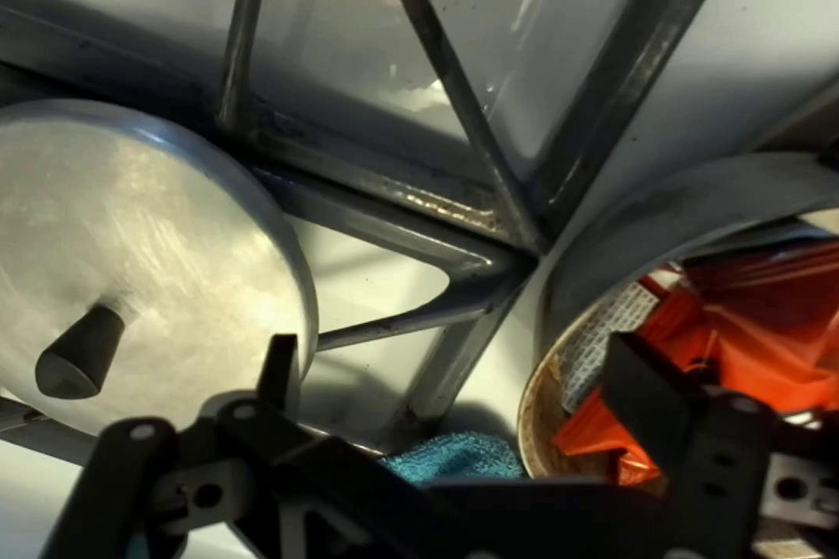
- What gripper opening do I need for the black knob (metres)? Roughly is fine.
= 0.02
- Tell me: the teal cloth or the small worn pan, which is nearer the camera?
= small worn pan
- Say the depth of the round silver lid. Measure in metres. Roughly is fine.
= 0.19
